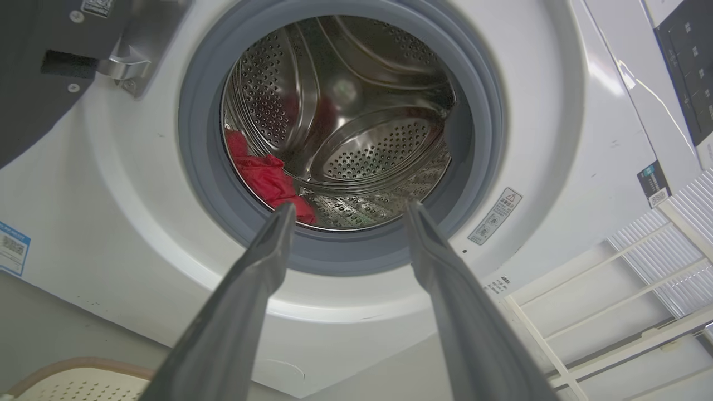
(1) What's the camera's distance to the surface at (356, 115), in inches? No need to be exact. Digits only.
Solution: 26
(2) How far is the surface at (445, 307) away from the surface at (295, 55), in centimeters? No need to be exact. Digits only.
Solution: 63
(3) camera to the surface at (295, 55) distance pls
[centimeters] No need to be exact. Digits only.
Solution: 58
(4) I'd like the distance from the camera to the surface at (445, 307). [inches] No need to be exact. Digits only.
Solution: 3
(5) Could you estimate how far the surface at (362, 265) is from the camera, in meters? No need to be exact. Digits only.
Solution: 0.38
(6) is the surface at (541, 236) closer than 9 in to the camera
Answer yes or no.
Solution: No
